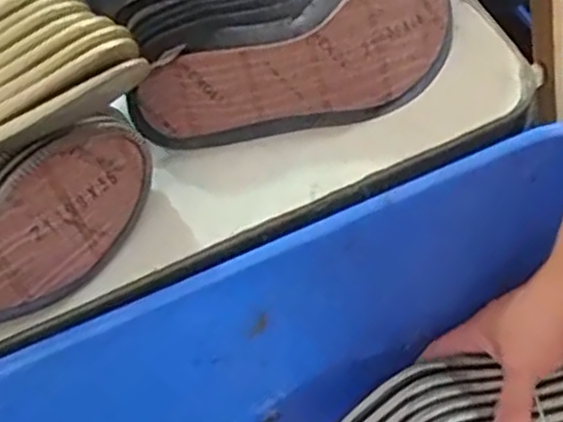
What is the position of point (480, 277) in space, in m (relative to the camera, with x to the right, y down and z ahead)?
(0.145, 0.047, 0.532)

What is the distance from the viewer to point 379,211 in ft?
1.57

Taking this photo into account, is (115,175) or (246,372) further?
(246,372)

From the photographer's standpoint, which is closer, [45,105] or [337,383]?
[45,105]

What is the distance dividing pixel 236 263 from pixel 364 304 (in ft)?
0.33

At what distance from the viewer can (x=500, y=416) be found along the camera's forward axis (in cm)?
48.3

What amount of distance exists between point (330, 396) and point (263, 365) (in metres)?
0.06

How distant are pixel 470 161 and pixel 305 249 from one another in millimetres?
122

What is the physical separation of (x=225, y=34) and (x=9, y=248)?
179 mm

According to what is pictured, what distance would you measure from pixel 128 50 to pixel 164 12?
11.0 cm

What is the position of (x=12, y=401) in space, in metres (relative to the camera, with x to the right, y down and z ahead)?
(-0.149, 0.105, 0.467)

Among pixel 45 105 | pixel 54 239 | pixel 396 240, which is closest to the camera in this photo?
pixel 45 105

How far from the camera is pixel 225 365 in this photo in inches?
20.02

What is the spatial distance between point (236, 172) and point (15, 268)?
14.5 centimetres

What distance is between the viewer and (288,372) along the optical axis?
0.53 metres

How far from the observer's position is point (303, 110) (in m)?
0.50

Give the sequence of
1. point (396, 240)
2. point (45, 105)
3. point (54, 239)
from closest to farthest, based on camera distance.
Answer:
1. point (45, 105)
2. point (54, 239)
3. point (396, 240)

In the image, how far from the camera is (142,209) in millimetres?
485

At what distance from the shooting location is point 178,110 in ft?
1.62

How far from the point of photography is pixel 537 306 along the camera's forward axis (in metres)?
0.46

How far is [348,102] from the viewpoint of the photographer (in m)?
0.49

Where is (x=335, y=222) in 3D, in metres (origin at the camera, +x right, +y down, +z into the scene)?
(0.036, 0.006, 0.473)
